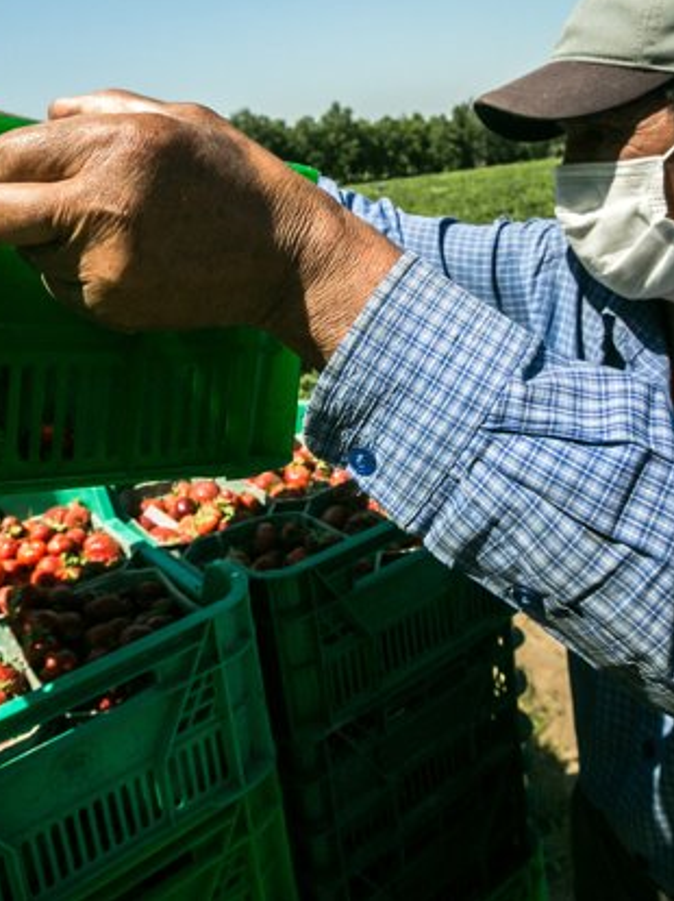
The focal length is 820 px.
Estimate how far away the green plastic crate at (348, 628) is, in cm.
70.4
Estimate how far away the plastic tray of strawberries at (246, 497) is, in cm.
106.2
